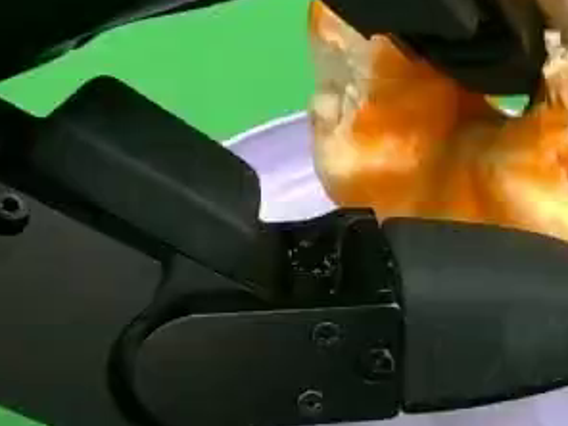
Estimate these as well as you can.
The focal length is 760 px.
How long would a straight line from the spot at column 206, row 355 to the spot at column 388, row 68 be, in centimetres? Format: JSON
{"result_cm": 7.7}
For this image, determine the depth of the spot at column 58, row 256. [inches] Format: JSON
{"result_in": 3.4}
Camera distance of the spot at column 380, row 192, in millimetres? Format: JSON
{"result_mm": 155}
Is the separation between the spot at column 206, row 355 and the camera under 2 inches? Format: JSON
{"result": false}
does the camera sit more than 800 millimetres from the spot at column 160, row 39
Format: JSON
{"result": false}
